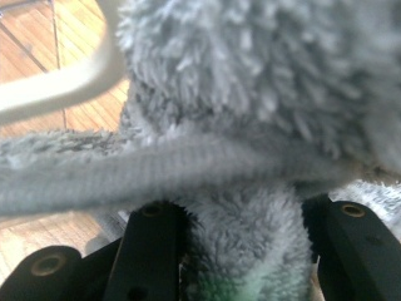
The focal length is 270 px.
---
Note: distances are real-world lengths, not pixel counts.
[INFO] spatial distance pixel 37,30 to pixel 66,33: 2.3 cm.
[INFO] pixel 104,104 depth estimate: 16.9 cm.
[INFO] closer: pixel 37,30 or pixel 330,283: Pixel 330,283.
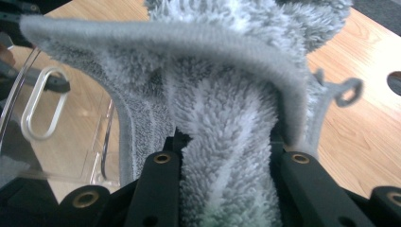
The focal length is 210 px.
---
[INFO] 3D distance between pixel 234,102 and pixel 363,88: 36.2 cm.
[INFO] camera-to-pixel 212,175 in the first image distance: 7.2 cm.
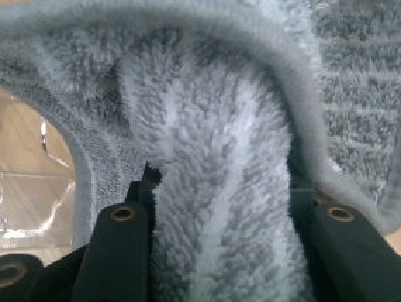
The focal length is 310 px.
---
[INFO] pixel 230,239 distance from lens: 6.6 cm.
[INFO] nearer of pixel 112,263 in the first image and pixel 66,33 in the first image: Pixel 112,263 in the first image.
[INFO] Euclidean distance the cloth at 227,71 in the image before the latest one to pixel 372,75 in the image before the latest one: 38.6 cm.
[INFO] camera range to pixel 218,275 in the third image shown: 6.5 cm.
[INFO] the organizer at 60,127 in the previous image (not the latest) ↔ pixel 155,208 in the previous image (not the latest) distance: 33.8 cm.
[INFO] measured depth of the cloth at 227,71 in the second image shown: 7.0 cm.
